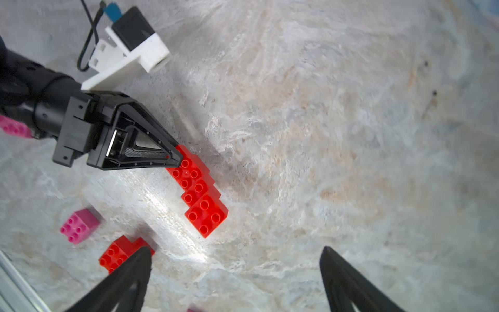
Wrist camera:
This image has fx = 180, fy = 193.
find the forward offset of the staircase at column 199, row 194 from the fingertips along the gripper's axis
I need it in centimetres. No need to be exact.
10 cm or so.
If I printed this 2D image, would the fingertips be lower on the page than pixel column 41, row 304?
No.
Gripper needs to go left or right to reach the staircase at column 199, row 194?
From what I can see, left.
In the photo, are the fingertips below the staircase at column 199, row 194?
Yes.
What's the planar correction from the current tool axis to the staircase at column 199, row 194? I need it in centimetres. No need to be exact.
Go 5 cm left and 4 cm down.
